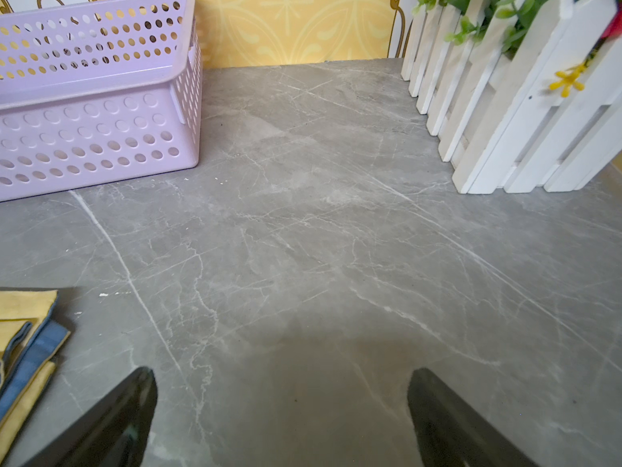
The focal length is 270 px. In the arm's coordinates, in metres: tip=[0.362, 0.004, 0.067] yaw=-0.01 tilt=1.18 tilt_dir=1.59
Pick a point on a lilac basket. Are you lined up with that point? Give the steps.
Lilac basket: at (29, 151)
Where the gripper would land if it went straight down: (285, 414)
Gap right in the picture ≈ -0.207 m
Gap up in the picture ≈ 0.164 m
Picture right, in the arm's axes = (cos(yaw), sin(yaw)) = (cos(-0.01), sin(-0.01)) = (1.000, -0.010)
Picture up, in the arm's axes = (-sin(yaw), cos(yaw)) = (0.010, 1.000)
Move = gap right · picture right + gap up · picture up = -0.207 · (1.000, -0.010) + 0.164 · (0.010, 1.000) = (-0.205, 0.166) m
Target = tip + move = (0.362, 0.004) + (-0.205, 0.166) = (0.157, 0.170) m
Length of the move = √((-0.205)² + 0.166²) = 0.264 m
Lined up (within 0.02 m)? 0.264 ≥ 0.02, so no
